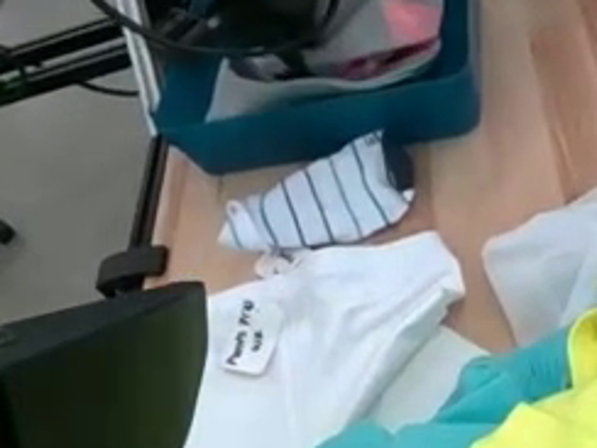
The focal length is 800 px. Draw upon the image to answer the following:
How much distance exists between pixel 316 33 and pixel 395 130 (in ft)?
0.306

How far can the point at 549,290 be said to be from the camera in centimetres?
45.9

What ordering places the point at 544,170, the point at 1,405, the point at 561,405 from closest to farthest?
the point at 1,405 < the point at 561,405 < the point at 544,170

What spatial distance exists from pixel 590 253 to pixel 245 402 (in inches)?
9.22

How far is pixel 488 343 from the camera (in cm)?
47.9

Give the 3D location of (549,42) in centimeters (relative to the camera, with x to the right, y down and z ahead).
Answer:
(19.7, -14.2, 60.4)

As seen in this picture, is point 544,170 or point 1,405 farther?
point 544,170

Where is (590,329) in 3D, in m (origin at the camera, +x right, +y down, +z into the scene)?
(0.142, 0.051, 0.377)

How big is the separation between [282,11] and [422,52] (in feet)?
0.391

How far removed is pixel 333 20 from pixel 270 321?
0.216 m

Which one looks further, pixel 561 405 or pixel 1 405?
pixel 561 405

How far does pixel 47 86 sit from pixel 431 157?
1.541ft

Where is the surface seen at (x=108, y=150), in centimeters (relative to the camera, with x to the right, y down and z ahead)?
(-51.3, -20.3, 218.8)

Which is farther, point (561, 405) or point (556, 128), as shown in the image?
point (556, 128)

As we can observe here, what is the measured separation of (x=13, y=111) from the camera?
2.496 meters

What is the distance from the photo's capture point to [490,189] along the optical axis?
544 mm

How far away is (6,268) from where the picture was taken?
206.4 cm

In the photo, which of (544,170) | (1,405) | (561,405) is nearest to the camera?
(1,405)

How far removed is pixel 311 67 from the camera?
0.582m

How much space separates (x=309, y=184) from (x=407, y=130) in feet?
0.274

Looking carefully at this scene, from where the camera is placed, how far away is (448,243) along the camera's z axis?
1.745 feet

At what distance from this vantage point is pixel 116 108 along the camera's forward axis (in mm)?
2293

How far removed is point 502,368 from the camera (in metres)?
0.410
